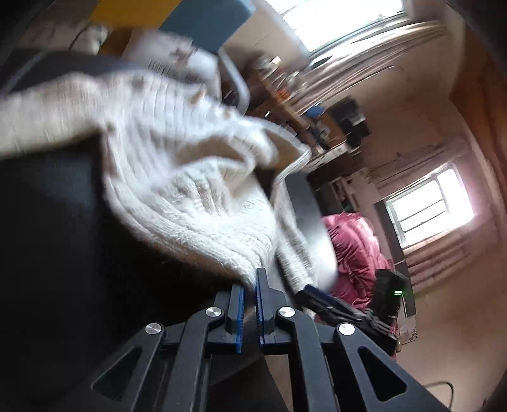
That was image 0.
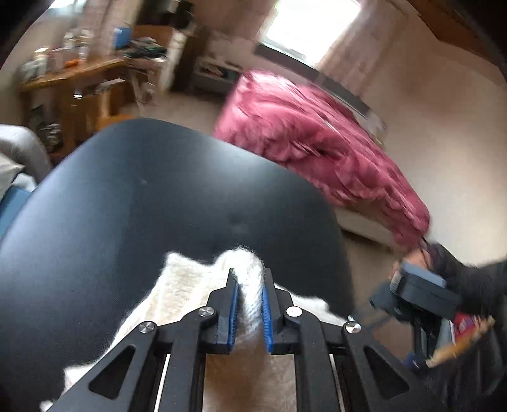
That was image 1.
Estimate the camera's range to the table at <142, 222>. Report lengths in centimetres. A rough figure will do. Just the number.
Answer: 21
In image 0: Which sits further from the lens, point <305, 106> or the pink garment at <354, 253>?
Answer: point <305, 106>
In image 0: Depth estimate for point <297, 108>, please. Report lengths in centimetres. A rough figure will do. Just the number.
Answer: 153
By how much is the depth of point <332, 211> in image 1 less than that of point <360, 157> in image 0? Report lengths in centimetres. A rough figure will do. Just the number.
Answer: 216
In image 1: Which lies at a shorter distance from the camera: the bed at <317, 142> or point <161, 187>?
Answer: point <161, 187>
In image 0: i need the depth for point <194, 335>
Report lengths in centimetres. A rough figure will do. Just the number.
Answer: 6
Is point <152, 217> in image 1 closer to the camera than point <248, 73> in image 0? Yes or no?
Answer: yes
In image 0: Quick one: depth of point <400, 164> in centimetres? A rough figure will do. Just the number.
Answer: 218
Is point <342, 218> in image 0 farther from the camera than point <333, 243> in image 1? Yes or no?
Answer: yes
